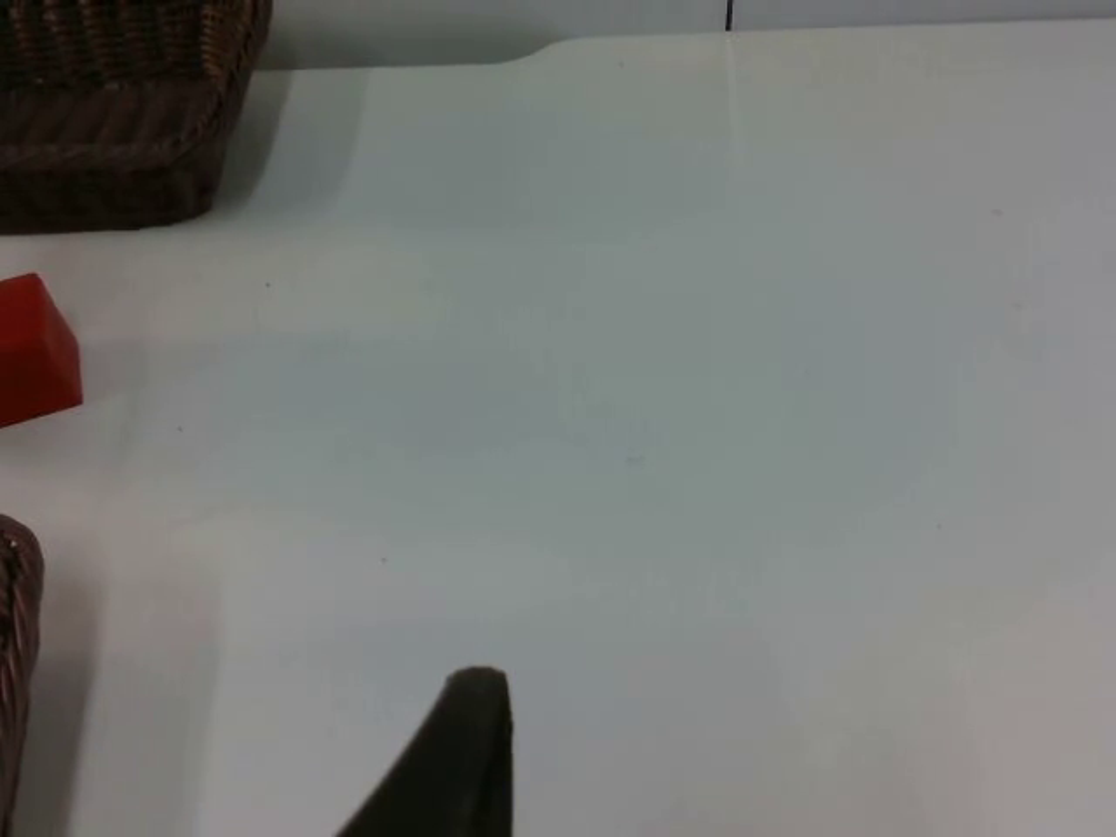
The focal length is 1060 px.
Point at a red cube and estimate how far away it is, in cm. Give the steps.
Pixel: (40, 358)
Edge pixels: (40, 279), (40, 415)
Size in the image = 415 - 279 = 136 px
Actual size: about 6.6 cm
Distance from the camera = focal length * actual size / size in the image = 1060 * 6.6 / 136 = 51.4 cm
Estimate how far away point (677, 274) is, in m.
0.576
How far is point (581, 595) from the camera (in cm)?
44.9
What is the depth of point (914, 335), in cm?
53.7
